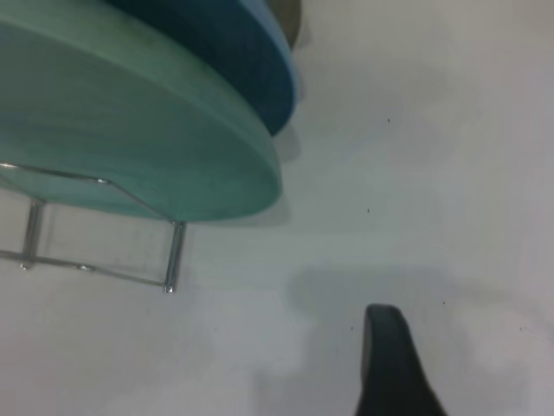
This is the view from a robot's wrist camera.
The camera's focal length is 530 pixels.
Input: Which has the lower depth value, the point at (396, 16) or the point at (112, 143)?
Output: point at (112, 143)
Input: If you stretched a string from the point at (166, 50) straight to the point at (124, 44), how long would it be (inches)?
Output: 0.6
Input: The point at (70, 139) to the point at (112, 143), how far (inches)?
Output: 0.6
Input: Which is nearest the camera out of the point at (70, 139) and the point at (166, 50)?
Output: point at (166, 50)
Input: In terms of distance to the camera, which is greater: the point at (124, 44) or the point at (441, 45)?
Output: point at (441, 45)
